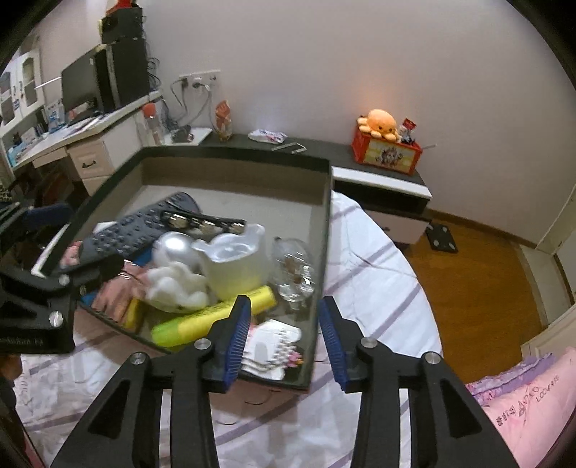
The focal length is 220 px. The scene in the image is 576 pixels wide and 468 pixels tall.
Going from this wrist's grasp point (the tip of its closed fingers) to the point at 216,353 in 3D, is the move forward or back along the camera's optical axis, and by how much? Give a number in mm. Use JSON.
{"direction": "back", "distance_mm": 56}

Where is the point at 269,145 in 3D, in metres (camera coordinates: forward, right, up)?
(1.024, -0.071, 0.501)

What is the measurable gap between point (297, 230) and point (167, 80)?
4.254 ft

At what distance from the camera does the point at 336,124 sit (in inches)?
40.97

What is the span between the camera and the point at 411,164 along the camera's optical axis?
0.928 metres

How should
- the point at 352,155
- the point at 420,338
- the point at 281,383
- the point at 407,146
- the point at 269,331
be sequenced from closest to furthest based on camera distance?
the point at 281,383, the point at 269,331, the point at 420,338, the point at 407,146, the point at 352,155

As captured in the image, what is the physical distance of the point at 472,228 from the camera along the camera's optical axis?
137.1 centimetres

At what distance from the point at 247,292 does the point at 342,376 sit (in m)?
0.111

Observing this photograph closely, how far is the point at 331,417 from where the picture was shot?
127 mm

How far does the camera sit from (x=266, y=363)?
0.130 meters

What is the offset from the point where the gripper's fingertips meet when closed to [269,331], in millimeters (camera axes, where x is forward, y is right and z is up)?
(16, -11, -21)

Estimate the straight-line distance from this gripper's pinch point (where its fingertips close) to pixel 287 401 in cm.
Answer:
7.9

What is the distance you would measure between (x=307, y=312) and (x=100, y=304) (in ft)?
0.560

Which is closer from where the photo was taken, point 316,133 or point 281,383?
point 281,383

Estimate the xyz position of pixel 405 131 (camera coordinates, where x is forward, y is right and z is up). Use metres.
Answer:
(0.937, 0.646, 0.615)

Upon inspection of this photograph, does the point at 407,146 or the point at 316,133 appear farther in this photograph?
the point at 316,133

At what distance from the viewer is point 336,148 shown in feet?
3.524

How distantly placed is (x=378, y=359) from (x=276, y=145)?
1.103m

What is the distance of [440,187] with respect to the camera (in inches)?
47.45

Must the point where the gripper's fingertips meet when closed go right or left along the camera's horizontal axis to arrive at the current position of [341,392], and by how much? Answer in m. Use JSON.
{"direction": "right", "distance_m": 0.043}

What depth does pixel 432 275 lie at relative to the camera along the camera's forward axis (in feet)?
3.487

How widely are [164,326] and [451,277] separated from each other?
143.9cm

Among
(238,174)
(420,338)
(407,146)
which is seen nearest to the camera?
(420,338)

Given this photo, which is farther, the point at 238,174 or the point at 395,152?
the point at 395,152

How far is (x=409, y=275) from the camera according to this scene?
215mm

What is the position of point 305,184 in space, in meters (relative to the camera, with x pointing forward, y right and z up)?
(0.265, 0.027, 0.076)

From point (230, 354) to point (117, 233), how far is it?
0.604 ft
